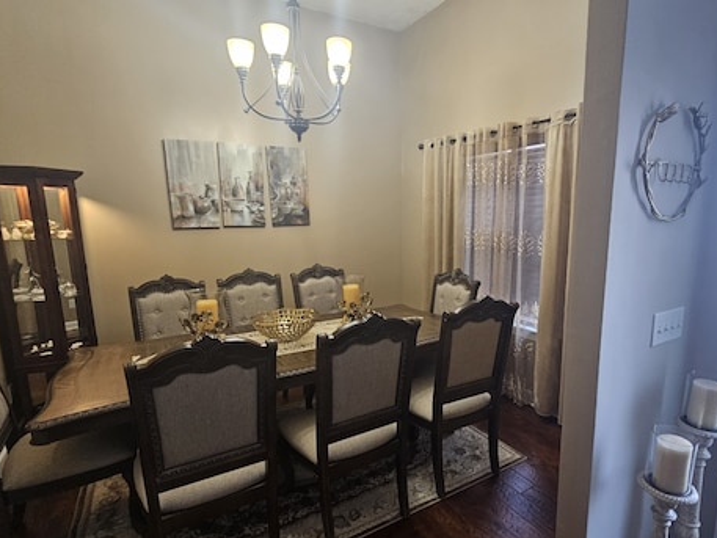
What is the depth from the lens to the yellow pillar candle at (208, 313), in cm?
216.2
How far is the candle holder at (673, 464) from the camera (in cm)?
122.6
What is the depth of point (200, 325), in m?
2.07
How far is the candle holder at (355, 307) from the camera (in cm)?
252.3
